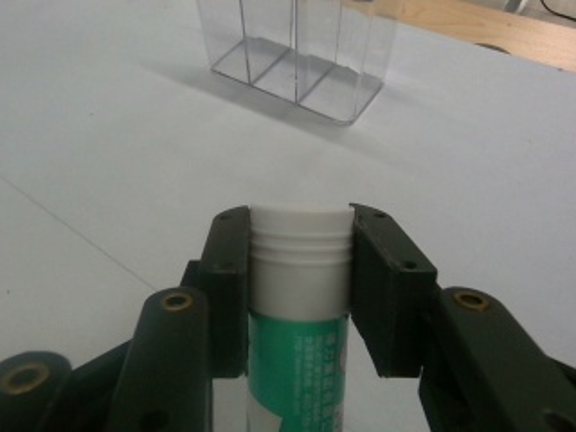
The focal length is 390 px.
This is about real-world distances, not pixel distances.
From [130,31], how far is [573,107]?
0.36 metres

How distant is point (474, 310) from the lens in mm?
70

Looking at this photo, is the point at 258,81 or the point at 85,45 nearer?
the point at 258,81

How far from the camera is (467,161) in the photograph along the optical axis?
0.26 meters

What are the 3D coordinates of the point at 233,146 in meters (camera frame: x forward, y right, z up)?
(0.264, -0.038, 0.047)

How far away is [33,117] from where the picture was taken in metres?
0.28

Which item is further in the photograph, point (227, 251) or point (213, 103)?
point (213, 103)

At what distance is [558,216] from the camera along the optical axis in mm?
231

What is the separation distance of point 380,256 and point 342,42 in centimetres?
18.2

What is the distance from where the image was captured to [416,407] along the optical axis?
0.18 metres

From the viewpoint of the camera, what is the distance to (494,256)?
217 mm

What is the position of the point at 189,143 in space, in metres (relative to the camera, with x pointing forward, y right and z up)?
(0.266, -0.068, 0.050)

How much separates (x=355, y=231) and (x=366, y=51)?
0.566 feet

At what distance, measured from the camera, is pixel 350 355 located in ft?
0.62

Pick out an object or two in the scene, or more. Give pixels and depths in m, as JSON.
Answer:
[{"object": "white ribbed cap", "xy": [297, 270], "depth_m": 0.089}]

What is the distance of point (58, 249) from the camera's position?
8.65 inches

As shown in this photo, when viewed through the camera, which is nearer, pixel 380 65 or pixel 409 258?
pixel 409 258

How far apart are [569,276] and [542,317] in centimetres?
3.1
